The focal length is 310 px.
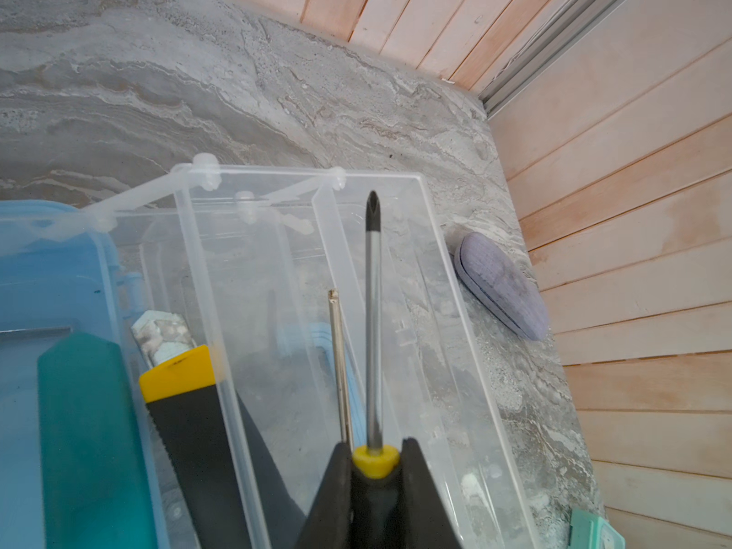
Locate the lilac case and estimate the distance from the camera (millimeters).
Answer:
(501, 285), 348 millimeters

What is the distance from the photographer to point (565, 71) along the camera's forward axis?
1.544ft

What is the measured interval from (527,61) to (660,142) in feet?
0.730

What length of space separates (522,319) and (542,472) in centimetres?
17.0

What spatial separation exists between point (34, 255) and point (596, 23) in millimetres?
636

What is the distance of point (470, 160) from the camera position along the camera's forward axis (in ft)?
1.476

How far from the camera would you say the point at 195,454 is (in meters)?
0.125

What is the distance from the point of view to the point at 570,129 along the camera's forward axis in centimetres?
47.1

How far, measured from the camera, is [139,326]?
0.134 metres

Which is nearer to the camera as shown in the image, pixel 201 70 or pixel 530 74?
pixel 201 70

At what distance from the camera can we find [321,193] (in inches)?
6.08

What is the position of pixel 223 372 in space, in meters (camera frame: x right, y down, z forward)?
(-0.048, 0.031, 0.105)

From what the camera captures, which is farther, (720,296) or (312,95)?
(720,296)

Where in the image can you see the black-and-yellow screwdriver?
(374, 309)

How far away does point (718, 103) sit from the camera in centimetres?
34.7

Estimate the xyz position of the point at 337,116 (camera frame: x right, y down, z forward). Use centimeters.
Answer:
(-3.1, -15.9, 33.9)

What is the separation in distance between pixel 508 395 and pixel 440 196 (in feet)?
0.792

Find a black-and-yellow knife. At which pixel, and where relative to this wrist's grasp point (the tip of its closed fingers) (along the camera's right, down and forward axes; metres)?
(183, 408), offset (-0.077, -0.002, 0.035)

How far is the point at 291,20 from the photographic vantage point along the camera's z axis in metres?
0.366
